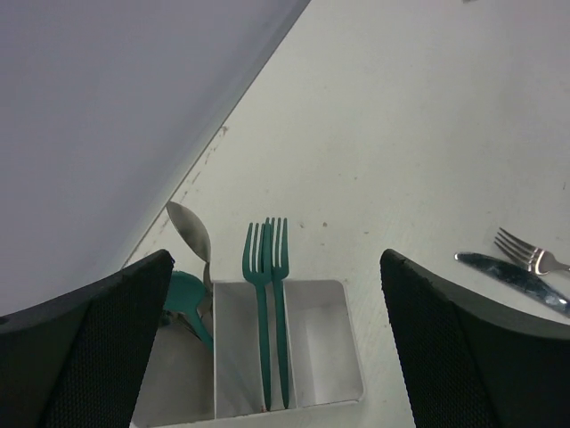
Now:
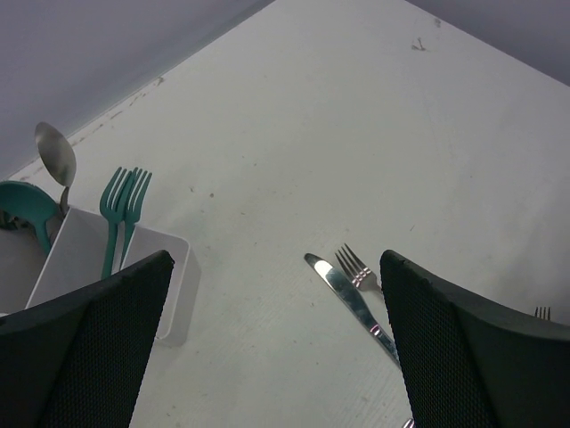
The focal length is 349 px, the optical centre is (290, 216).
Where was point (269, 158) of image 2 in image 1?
[367, 166]
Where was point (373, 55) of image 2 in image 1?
[426, 25]
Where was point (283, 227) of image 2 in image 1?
[417, 233]
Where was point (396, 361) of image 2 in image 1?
on the gripper
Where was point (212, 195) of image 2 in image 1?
[325, 224]
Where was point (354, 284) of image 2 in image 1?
[532, 270]
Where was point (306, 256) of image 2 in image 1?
[458, 256]
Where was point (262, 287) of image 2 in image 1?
hidden
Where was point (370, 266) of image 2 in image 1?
[540, 244]
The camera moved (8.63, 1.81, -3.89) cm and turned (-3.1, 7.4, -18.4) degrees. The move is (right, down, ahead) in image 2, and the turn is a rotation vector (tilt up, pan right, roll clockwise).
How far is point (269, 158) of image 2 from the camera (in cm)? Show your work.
In image 1: (367, 166)
Lens distortion: small
Corrected for the turn = (367, 166) rotated by (3.1, -7.4, 18.4) degrees = (336, 168)
Parallax in x = 336 − 269 = 67 px
Pixels from centre = 336 − 290 = 46 px
Depth = (focal length × move right − pixels from centre × move ahead) / parallax = (349 × 8.63 − 46 × (-3.89)) / 67 = (3011.87 − (-178.94)) / 67 = 3190.81 / 67 = 47.6 cm
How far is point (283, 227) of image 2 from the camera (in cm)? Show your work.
In image 1: (417, 233)
Lens distortion: small
Corrected for the turn = (417, 233) rotated by (3.1, -7.4, 18.4) degrees = (360, 245)
Parallax in x = 360 − 283 = 77 px
Pixels from centre = 360 − 290 = 70 px
Depth = (focal length × move right − pixels from centre × move ahead) / parallax = (349 × 8.63 − 70 × (-3.89)) / 77 = (3011.87 − (-272.3)) / 77 = 3284.17 / 77 = 42.7 cm
